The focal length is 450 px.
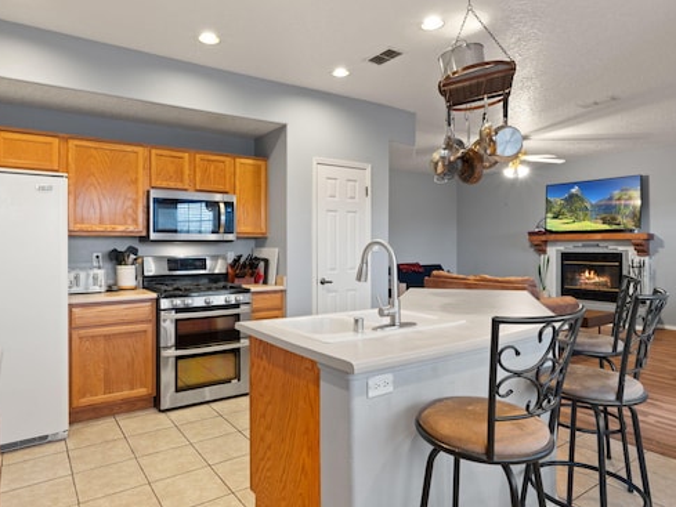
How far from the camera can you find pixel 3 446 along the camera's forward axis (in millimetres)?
2690

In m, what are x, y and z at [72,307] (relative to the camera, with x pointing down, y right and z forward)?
(0.38, -1.90, 3.07)

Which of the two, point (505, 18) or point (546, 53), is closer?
point (505, 18)

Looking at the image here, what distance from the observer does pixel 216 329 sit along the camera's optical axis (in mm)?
3657

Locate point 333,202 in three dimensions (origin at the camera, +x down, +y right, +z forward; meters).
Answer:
(-0.50, -0.05, 4.36)

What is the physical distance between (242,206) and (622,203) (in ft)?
19.8

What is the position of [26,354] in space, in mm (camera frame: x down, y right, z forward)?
(649, -2003, 2756)

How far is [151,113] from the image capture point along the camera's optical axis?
370 cm

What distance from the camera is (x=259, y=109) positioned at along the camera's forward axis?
12.7ft

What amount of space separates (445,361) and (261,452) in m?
0.90

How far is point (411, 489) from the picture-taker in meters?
1.62

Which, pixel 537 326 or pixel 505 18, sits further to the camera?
pixel 505 18

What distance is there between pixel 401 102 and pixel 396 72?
33.0 inches

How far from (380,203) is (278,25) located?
220 cm

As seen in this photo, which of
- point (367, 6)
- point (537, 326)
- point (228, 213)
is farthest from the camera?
point (228, 213)

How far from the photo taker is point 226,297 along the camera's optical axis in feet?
12.1

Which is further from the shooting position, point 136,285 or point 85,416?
point 136,285

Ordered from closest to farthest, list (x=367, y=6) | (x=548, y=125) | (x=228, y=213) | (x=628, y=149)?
(x=367, y=6) → (x=228, y=213) → (x=548, y=125) → (x=628, y=149)

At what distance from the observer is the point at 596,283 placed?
7510mm

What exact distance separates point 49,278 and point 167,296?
847 mm

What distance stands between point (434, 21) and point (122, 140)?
2.81 m

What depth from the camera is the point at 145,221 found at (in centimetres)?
375

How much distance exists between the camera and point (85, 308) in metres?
3.13
